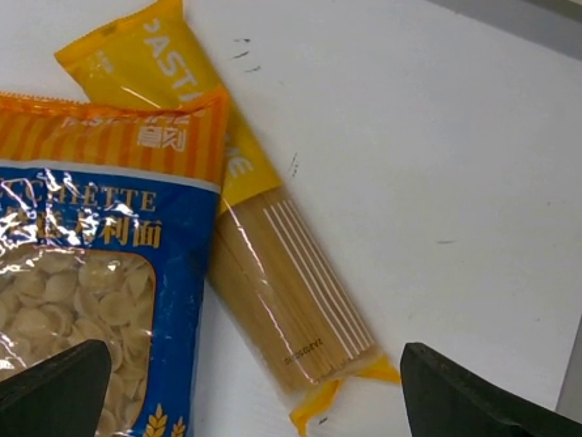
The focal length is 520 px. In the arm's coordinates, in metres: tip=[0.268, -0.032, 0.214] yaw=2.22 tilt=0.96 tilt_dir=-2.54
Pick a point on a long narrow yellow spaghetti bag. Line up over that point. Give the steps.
Long narrow yellow spaghetti bag: pixel (144, 60)
Going straight down, the gripper lands at: (243, 340)
Error right in the picture ≈ -0.067 m
Error up in the picture ≈ 0.181 m
Picture right, in the arm's axes = (cos(yaw), sin(yaw)) = (cos(2.22), sin(2.22)) = (-0.605, 0.797)
Picture up, in the arm's axes = (-sin(yaw), cos(yaw)) = (-0.797, -0.605)
Move = error right × picture right + error up × picture up = -0.067 × (-0.605, 0.797) + 0.181 × (-0.797, -0.605) = (-0.104, -0.163) m
New position = tip + move = (0.268, -0.032) + (-0.104, -0.163) = (0.164, -0.195) m
Length of the move = √((-0.104)² + (-0.163)²) = 0.193 m
Lined up before moving (within 0.02 m)? 0.193 ≥ 0.02, so no
